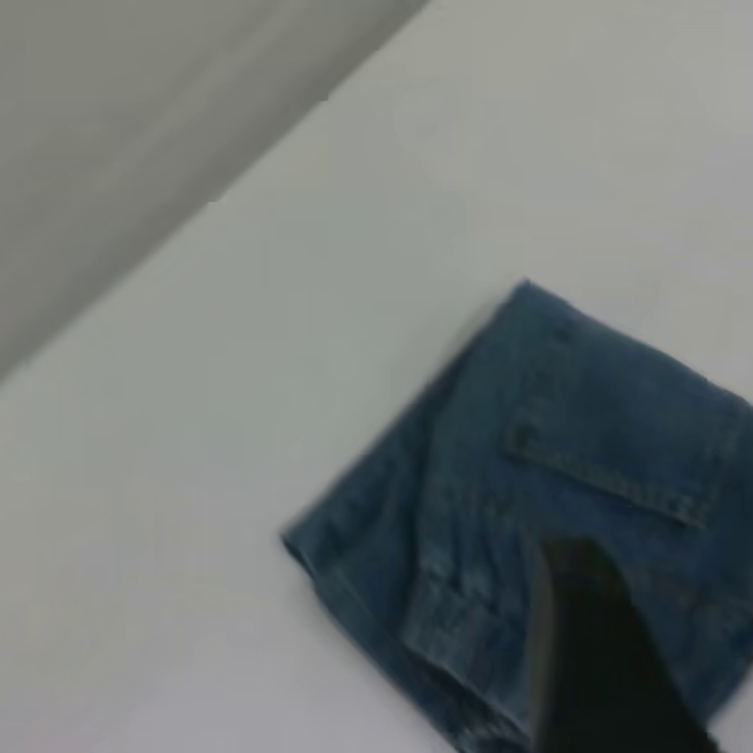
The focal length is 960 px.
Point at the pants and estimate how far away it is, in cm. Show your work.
Pixel: (581, 458)
Opposite edges: (424, 392), (736, 689)
Size in pixels = √((736 − 424)² + (689 − 392)²) = 431 px
True size ≈ 25.0 cm
Depth = focal length × true size / size in pixels = 960 × 25.0 / 431 = 55.7 cm
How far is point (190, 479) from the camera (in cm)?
63.7
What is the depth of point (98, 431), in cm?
66.3
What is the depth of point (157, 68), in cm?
73.6
